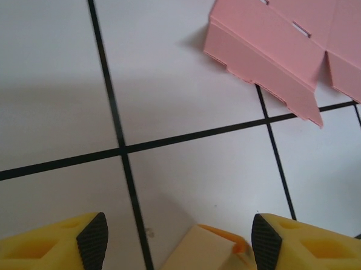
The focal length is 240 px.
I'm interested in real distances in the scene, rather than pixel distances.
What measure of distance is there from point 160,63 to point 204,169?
2.63 inches

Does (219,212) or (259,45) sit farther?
(259,45)

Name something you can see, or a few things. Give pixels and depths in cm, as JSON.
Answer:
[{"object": "flat pink sheet", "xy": [268, 51], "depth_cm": 17.5}]

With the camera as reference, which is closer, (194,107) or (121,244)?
(121,244)

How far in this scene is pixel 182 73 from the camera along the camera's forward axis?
0.479ft

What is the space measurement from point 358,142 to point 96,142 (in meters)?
0.20

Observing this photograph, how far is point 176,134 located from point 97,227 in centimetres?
6.9

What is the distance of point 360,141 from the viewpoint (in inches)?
7.87

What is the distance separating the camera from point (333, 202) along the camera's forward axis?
17.5cm

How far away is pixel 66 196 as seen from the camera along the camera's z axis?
11.0cm

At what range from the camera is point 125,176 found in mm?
122

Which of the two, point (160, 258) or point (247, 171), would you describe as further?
point (247, 171)

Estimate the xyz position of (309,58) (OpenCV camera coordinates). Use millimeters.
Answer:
(103, -61, 191)

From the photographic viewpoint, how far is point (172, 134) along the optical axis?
0.14 m

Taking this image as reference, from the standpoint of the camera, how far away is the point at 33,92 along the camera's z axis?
11.3 centimetres

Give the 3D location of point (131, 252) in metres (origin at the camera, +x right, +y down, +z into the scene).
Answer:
(-0.024, 0.058, 0.116)

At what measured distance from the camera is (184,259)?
0.371 feet

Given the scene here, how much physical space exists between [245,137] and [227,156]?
0.02m
